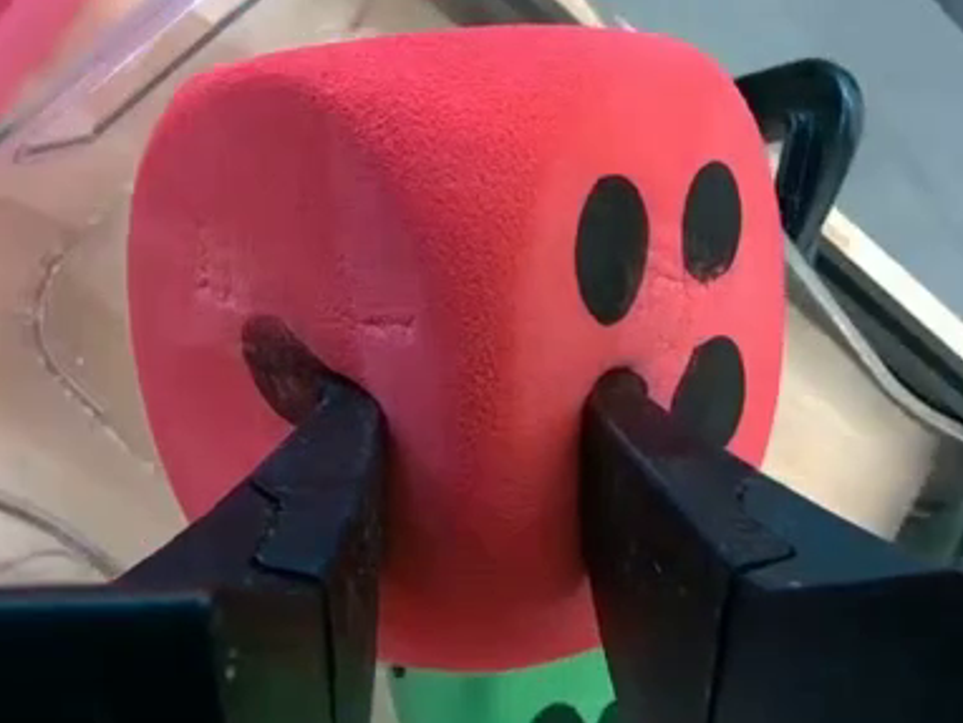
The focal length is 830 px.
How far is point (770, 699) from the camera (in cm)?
6.3
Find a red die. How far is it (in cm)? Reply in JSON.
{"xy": [455, 311], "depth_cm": 8.5}
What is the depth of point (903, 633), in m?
0.05
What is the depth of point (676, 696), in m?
0.08
